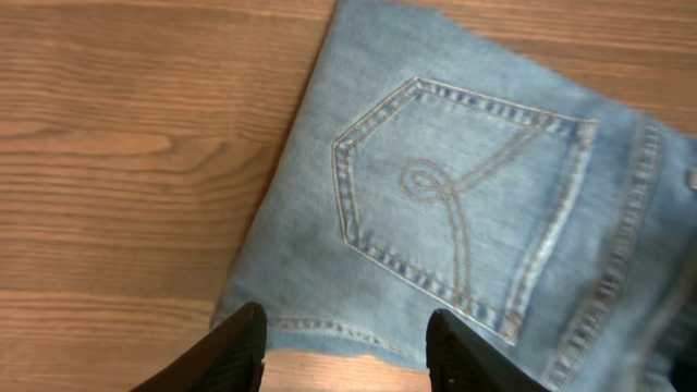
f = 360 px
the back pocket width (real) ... 185mm
